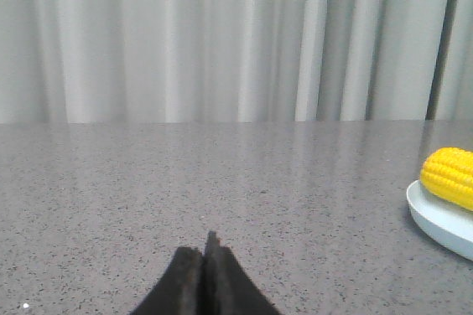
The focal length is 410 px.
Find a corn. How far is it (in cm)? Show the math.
Pixel: (448, 169)
Endpoints: (446, 147), (446, 199)
Apparent size = 199 - 147 = 52 px
Real size ~ 4.9 cm
Depth = focal length * real size / apparent size = 410 * 4.9 / 52 = 38.6 cm
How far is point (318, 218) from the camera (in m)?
0.372
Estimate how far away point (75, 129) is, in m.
0.696
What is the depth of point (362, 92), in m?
0.752
